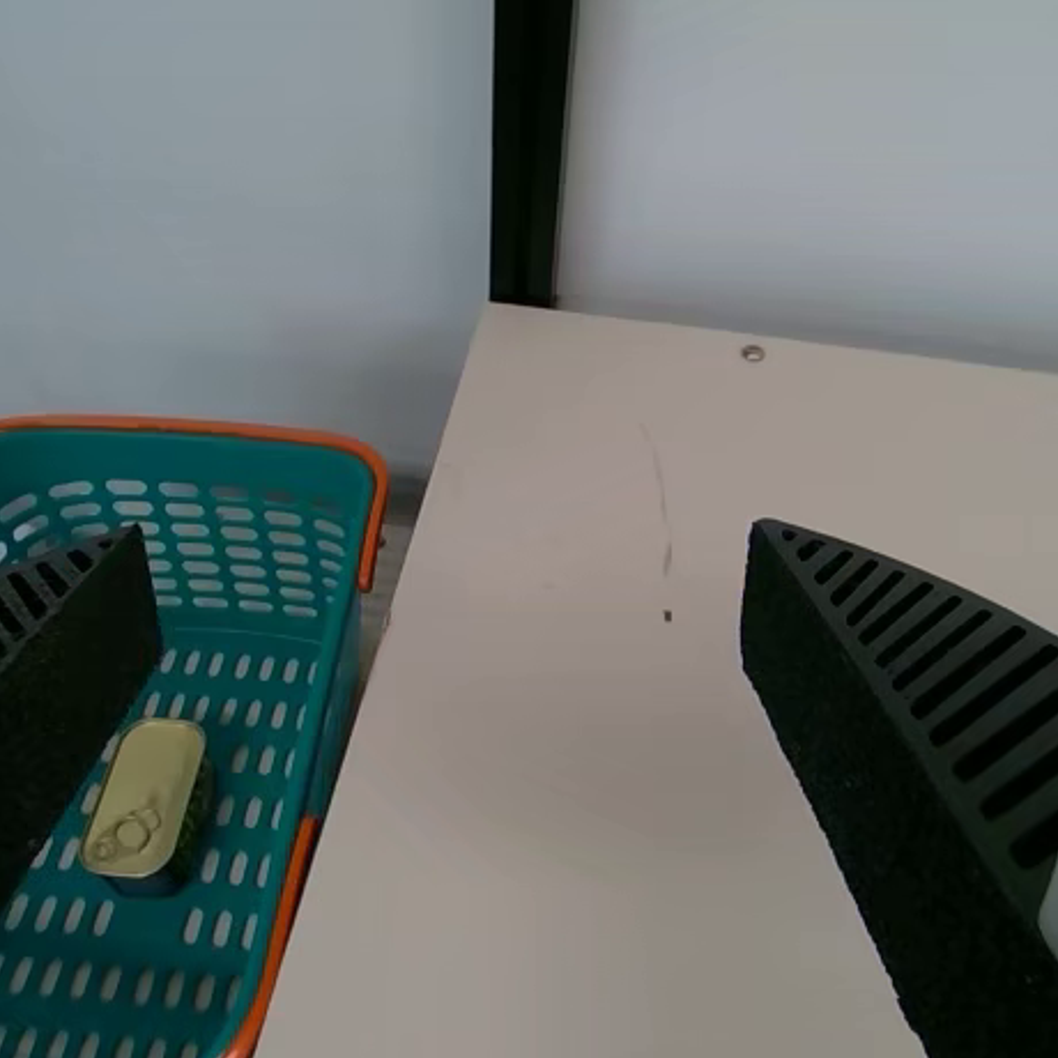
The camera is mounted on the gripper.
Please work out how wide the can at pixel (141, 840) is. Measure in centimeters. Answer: 6.4 centimeters
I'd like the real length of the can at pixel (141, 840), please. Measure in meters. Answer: 0.104 meters
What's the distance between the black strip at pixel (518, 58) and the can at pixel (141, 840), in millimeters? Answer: 483 millimeters
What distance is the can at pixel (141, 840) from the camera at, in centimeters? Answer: 52.4 centimeters
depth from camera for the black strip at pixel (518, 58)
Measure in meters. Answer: 0.458 meters
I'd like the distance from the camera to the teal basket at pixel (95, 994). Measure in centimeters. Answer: 51.6 centimeters
